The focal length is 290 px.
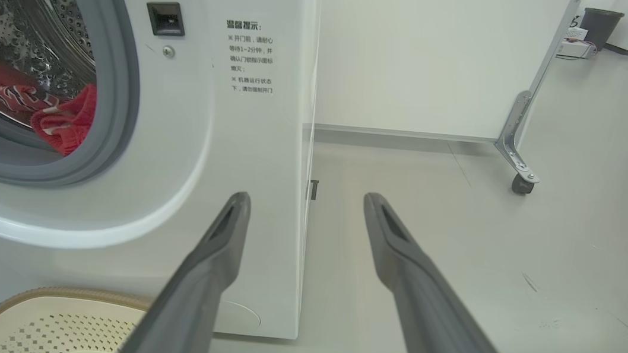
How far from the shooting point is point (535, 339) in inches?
19.59

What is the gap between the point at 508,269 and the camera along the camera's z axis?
2.006 ft

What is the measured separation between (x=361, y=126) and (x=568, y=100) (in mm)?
1145

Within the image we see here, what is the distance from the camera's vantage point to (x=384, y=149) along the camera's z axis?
0.940 meters

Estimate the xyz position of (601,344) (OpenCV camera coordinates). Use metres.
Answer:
(0.484, 0.284, 0.494)

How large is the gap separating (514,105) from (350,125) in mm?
441

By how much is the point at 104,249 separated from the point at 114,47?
228 millimetres

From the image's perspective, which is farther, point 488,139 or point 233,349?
point 488,139

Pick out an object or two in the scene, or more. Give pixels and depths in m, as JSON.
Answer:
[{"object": "caster", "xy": [520, 182], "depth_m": 0.792}, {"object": "dark bin", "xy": [602, 24], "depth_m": 2.203}]

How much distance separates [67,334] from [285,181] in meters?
0.419

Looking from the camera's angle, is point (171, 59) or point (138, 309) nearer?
point (171, 59)

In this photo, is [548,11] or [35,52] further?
[548,11]

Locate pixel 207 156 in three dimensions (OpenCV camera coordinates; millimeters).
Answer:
(-85, -16, 227)

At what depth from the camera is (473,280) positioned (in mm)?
580

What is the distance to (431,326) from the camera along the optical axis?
0.061 metres

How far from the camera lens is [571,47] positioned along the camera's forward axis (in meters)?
2.061

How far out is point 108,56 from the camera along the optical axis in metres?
0.193

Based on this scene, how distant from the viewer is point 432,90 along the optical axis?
80.1 cm
